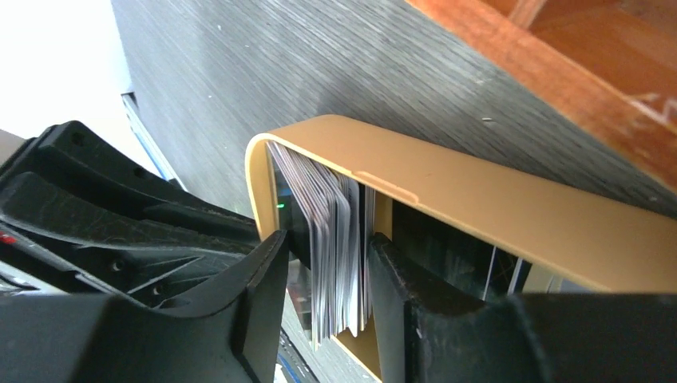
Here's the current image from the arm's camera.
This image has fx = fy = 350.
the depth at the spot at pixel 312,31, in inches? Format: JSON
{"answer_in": 6.3}
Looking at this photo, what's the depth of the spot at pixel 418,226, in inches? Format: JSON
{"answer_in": 5.8}
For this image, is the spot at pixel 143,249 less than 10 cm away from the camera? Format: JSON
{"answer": false}
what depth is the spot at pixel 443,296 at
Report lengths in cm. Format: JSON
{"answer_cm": 7.7}
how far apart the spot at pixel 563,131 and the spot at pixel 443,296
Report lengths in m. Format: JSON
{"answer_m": 0.060}
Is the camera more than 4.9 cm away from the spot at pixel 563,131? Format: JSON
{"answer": true}
